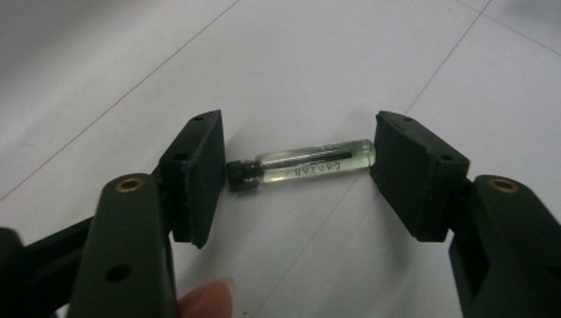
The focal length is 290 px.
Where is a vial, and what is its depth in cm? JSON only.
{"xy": [304, 162], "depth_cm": 10.1}
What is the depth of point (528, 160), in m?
0.112
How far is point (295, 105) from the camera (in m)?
0.118
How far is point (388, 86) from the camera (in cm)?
12.2
